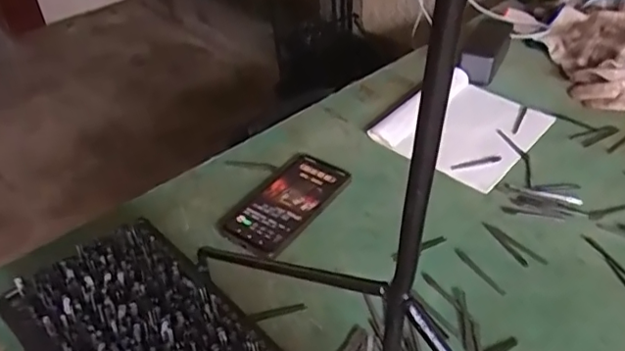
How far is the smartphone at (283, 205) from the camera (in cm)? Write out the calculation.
Edges: (240, 246), (326, 162)
True size parallel to the image plane ≈ 13.6 cm
Size in pixels = √((326 - 240)² + (246 - 162)²) = 120 px
Focal length ≈ 560 px
Depth = focal length × true size / size in pixels = 560 × 13.6 / 120 = 63.5 cm
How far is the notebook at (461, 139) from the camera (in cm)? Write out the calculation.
Edges: (366, 132), (554, 118)
True size parallel to the image plane ≈ 24.8 cm
Size in pixels = √((554 - 366)² + (132 - 118)²) = 189 px
Depth = focal length × true size / size in pixels = 560 × 24.8 / 189 = 73.5 cm
